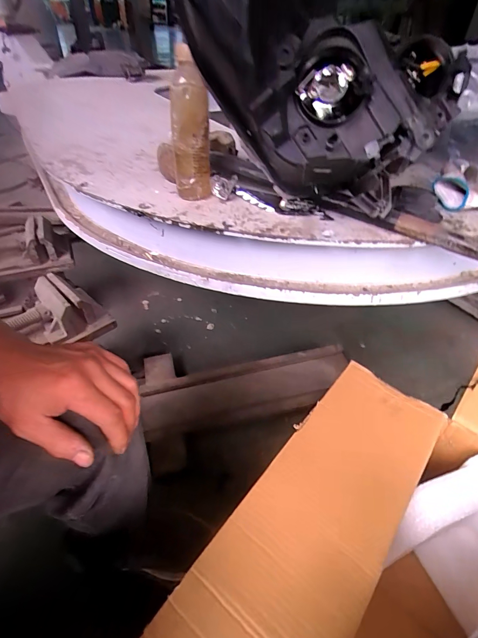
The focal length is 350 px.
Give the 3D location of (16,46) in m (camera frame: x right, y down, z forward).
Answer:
(-0.956, -1.175, 1.487)

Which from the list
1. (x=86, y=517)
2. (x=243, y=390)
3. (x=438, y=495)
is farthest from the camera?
(x=243, y=390)

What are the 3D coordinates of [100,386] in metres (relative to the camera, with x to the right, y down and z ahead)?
(-0.124, 0.060, 0.310)

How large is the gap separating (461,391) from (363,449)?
211 millimetres

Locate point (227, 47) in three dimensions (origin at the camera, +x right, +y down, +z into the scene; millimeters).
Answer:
(-9, -209, 266)

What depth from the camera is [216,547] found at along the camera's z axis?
385 millimetres

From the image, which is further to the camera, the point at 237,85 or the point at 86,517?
the point at 86,517

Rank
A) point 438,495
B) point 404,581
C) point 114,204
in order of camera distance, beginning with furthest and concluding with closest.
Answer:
point 404,581 → point 114,204 → point 438,495

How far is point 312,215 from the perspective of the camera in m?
0.547

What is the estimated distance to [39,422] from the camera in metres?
0.285

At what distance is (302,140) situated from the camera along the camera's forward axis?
0.392 m

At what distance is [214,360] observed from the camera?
1.009m

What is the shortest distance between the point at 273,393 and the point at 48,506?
0.621 metres

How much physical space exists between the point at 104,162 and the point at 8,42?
140.0 cm

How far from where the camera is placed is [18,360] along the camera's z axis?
29.7 centimetres

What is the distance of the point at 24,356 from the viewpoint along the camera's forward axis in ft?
0.992

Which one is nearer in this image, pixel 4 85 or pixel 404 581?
pixel 404 581

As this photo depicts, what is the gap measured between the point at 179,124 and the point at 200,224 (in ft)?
0.494

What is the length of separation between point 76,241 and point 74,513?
117.5 cm

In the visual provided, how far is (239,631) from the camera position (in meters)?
0.333

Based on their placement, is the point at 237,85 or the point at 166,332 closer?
the point at 237,85

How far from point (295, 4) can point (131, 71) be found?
4.296 ft

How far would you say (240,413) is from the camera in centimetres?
87.3
